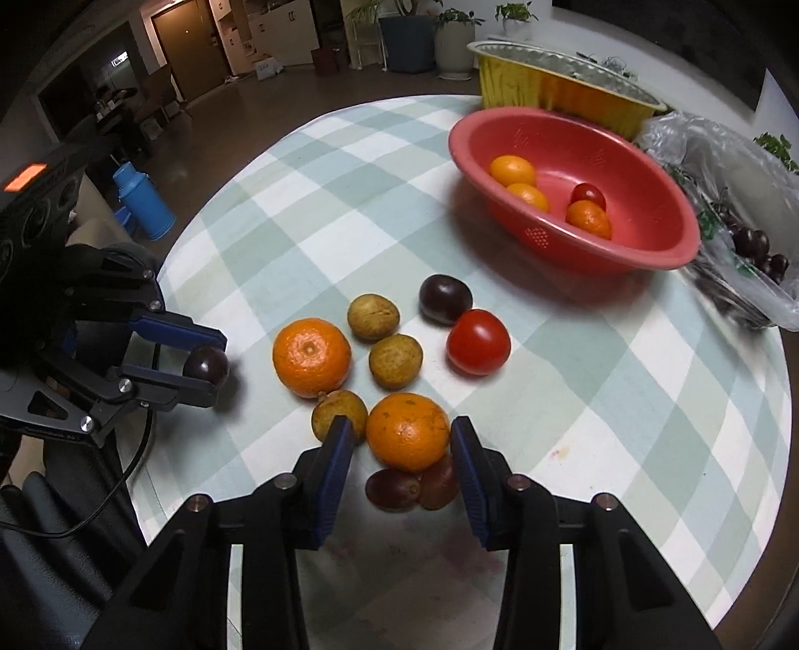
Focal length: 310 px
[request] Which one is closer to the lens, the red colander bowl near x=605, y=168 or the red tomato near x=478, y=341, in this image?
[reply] the red tomato
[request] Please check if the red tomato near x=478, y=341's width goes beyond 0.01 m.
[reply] yep
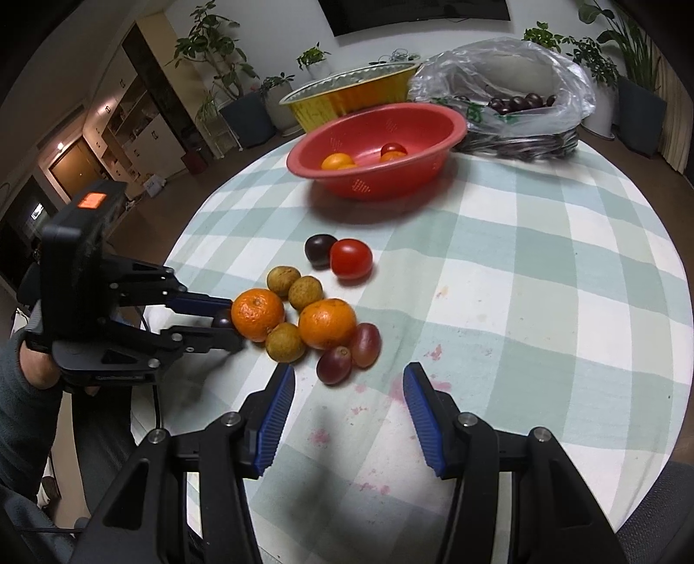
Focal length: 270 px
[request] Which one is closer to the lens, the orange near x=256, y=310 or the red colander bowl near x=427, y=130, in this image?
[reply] the orange
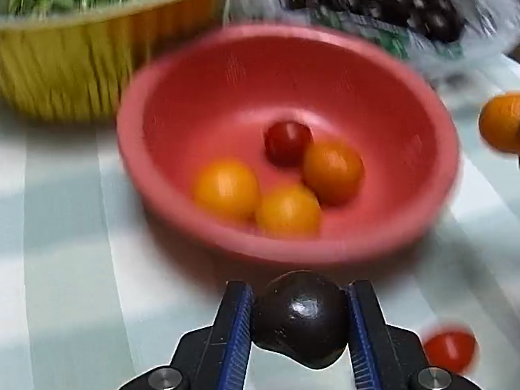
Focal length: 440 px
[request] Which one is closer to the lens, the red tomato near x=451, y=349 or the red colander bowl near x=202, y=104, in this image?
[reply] the red tomato
